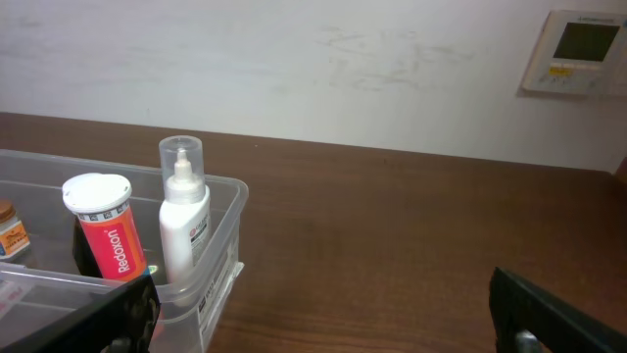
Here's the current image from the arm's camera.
In camera coordinates, the spot at <595, 32> has a depth of 48.8 centimetres.
The estimated depth of the spot at <394, 49> from the camera is 52.6 centimetres.
The spot at <302, 334> and the spot at <517, 328> are 22.3 centimetres apart.
The range from the camera to the spot at <302, 334> is 26.8 centimetres.
